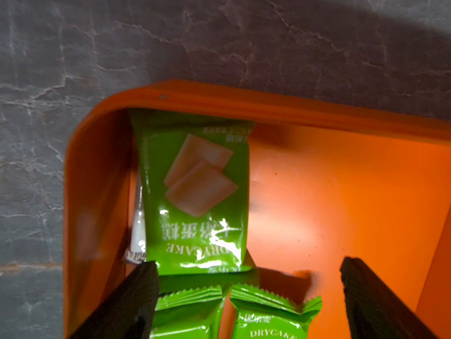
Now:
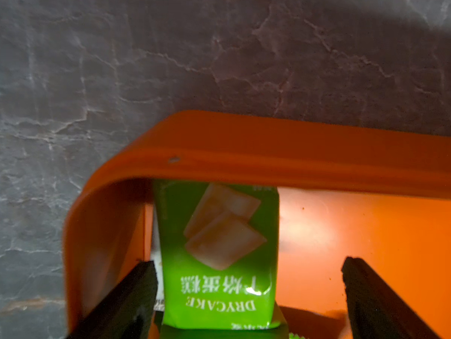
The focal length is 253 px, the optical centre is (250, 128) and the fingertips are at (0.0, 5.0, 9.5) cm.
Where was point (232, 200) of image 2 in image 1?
[207, 150]
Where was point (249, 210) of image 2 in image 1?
[223, 160]
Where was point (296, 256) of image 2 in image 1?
[267, 217]
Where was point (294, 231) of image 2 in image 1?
[266, 194]
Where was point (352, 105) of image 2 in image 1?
[308, 75]
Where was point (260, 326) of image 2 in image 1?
[233, 268]
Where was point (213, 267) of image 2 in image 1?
[190, 214]
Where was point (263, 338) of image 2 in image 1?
[235, 280]
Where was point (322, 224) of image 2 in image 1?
[291, 188]
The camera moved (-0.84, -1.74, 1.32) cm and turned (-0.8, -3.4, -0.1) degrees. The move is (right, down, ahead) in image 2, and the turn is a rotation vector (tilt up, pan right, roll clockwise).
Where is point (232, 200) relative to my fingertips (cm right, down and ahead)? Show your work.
Same point in image 1: (207, 150)
Lens distortion: small
Corrected for the turn = (207, 150) rotated by (0.8, 3.4, 0.1) degrees = (222, 146)
Disparity in y = 146 − 200 = -54 px
Pixels from centre = 146 − 128 = 18 px
Depth = (focal length × move down − pixels from centre × move ahead) / disparity = (253 × (-1.74) − 18 × 1.32) / (-54) = (-440.22 − 23.76) / (-54) = -463.98 / (-54) = 8.6 cm
Right of the camera = (x − centre x) × depth / focal length = (232 − 250) × 8.6 / 253 = -0.6 cm
Down from the camera = (y − centre y) × depth / focal length = (200 − 128) × 8.6 / 253 = 2.4 cm
From the fingertips = (right, down, depth) − fingertips = (-0.6, 2.4, 8.6) − (0.0, 5.0, 9.5) = (-0.6, -2.6, -0.9) cm
Between the fingers? no
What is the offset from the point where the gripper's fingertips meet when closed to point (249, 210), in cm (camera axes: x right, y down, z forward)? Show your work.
Same point in image 1: (223, 160)
Lens distortion: small
Corrected for the turn = (223, 160) rotated by (0.8, 3.4, 0.1) degrees = (238, 156)
Disparity in y = 156 − 210 = -54 px
Pixels from centre = 156 − 128 = 28 px
Depth = (focal length × move down − pixels from centre × move ahead) / disparity = (253 × (-1.74) − 28 × 1.32) / (-54) = (-440.22 − 36.96) / (-54) = -477.18 / (-54) = 8.8 cm
Right of the camera ≈ 0.0 cm
Down from the camera ≈ 2.7 cm
From the fingertips = (right, down, depth) − fingertips = (0.0, 2.7, 8.8) − (0.0, 5.0, 9.5) = (0.0, -2.3, -0.7) cm
Between the fingers? no
